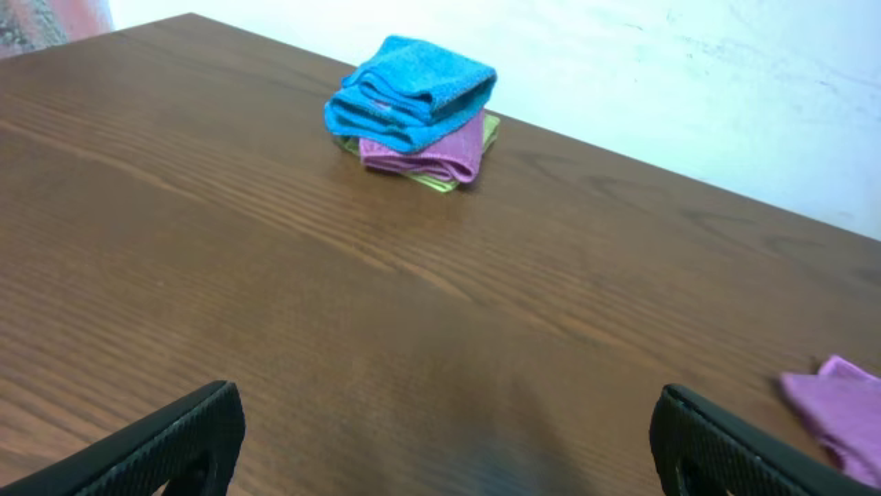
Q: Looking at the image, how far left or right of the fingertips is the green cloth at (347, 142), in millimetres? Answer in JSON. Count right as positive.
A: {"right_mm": -93}
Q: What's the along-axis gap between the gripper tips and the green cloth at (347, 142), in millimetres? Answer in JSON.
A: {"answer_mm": 360}
